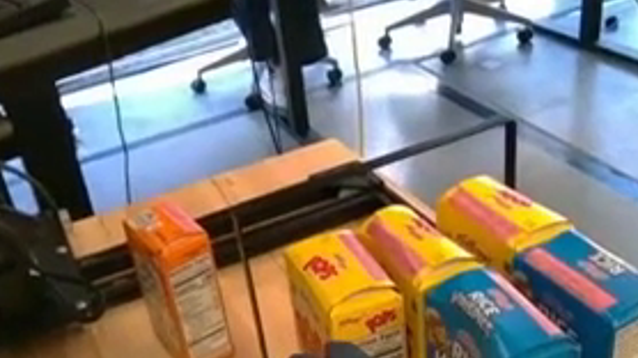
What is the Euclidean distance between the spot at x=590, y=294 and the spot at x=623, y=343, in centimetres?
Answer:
2.6 cm
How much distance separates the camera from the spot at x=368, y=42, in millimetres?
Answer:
3852 mm
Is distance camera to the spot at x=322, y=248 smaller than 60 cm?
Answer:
yes
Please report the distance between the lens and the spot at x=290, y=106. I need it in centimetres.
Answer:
297.0 cm
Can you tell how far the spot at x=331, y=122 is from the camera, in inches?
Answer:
122.9 in
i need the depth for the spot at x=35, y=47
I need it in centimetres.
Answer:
98.6 cm
